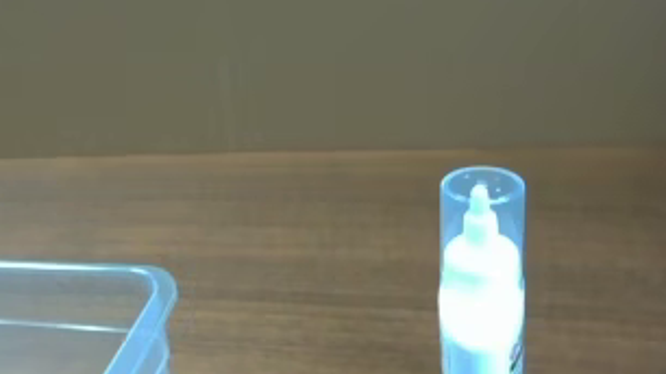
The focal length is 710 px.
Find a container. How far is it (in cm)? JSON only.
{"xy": [11, 351], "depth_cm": 34.4}
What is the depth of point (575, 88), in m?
0.58
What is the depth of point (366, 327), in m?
0.41
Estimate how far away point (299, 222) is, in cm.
53.6
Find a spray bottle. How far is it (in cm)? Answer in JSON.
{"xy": [479, 190], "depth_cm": 24.9}
